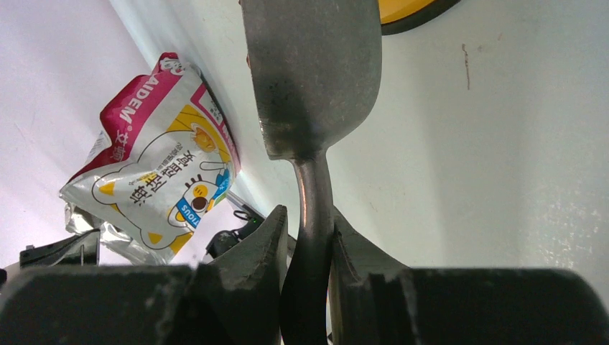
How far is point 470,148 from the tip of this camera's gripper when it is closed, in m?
0.12

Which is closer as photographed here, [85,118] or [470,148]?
[470,148]

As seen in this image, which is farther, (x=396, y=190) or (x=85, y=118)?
(x=85, y=118)

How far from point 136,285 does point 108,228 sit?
1.914 feet

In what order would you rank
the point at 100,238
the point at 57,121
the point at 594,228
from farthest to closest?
the point at 57,121 → the point at 100,238 → the point at 594,228

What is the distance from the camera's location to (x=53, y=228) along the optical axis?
0.82 m

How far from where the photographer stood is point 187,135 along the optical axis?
1.530 feet

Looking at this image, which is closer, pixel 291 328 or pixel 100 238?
pixel 291 328

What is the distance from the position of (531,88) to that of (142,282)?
0.18 metres

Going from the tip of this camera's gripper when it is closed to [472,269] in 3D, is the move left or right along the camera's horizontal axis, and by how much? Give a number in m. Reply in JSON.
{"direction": "right", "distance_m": 0.019}

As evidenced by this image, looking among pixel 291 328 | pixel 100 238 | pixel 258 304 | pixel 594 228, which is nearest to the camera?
pixel 258 304

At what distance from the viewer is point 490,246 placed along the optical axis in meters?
0.23

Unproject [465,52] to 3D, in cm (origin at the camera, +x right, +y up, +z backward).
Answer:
(8.4, 6.4, -16.4)

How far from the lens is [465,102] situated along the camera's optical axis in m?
0.18

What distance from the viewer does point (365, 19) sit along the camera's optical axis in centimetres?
9.2

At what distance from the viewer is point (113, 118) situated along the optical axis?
45.5cm

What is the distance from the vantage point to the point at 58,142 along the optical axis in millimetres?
779

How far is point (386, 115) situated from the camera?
0.24 m

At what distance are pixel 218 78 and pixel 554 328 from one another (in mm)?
492

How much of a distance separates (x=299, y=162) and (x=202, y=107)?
0.44 metres

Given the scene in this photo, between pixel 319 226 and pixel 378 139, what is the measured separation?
17.3 cm

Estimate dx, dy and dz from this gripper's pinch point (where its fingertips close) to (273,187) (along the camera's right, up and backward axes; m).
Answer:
(-0.061, -0.010, -0.426)

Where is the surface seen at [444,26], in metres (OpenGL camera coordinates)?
(0.073, 0.078, -0.164)

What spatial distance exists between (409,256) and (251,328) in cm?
30.5

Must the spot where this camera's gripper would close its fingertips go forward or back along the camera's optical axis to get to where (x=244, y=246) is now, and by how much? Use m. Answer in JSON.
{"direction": "back", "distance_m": 0.056}

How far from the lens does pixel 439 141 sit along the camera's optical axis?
0.696 ft

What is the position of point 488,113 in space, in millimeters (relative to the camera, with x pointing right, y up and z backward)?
(102, 33, -173)
